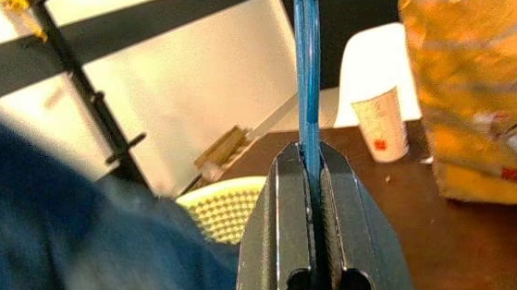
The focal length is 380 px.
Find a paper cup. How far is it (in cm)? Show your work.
Location: (382, 126)
Edges: (363, 134), (401, 121)
Size in the image = √((401 − 363)² + (134 − 121)²) = 40 px
Real size ≈ 6.3 cm
Depth = focal length × real size ÷ size in the image = 380 × 6.3 ÷ 40 = 59.9 cm
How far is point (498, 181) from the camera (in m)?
0.39
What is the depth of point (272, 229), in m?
0.07
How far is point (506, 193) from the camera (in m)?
0.39
